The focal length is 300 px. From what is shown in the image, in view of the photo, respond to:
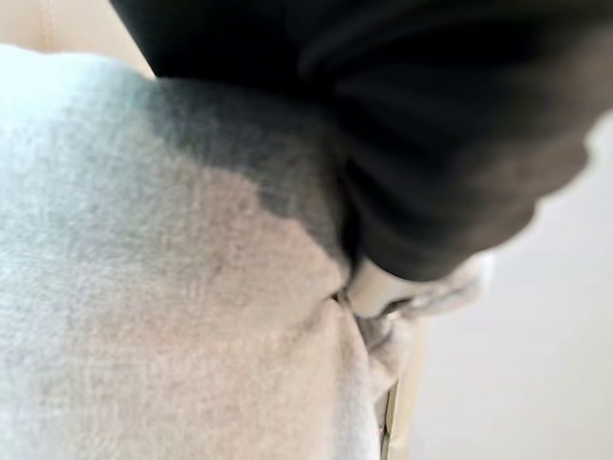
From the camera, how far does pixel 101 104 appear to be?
0.081 metres

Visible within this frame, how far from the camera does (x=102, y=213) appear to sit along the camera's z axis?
8.6 centimetres

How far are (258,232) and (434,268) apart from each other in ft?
0.151

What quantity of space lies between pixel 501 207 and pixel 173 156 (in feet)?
0.261

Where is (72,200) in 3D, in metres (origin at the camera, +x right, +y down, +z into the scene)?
(-0.067, -0.013, 0.085)

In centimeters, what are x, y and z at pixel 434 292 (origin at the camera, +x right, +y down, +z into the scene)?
(3.4, 1.2, 8.3)

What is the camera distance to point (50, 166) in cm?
8.3

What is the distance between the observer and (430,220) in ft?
0.200

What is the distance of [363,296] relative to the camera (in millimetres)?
86

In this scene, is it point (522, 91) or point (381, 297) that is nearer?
point (522, 91)

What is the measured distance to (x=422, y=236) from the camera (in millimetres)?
64

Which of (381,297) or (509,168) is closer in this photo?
(509,168)

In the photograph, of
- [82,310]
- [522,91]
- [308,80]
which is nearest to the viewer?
[522,91]

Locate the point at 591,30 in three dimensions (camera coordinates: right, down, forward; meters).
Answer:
(0.036, -0.028, 0.037)

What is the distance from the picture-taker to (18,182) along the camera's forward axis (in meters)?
0.082

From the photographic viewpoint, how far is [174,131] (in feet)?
0.266

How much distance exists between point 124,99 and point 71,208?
3.4 centimetres

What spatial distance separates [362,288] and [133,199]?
0.228 ft

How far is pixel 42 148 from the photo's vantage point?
8.2 centimetres

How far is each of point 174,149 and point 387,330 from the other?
88 millimetres

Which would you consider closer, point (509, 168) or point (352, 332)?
point (509, 168)

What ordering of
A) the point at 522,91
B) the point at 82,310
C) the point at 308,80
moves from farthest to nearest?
the point at 82,310 > the point at 308,80 > the point at 522,91

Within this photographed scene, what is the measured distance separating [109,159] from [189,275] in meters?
0.039
